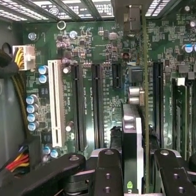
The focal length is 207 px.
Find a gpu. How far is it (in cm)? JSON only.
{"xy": [132, 154], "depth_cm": 12.0}
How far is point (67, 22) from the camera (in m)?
0.21
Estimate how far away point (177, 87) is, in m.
0.20
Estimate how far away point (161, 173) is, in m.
0.09
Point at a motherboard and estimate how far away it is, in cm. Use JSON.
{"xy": [102, 49], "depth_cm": 20.9}
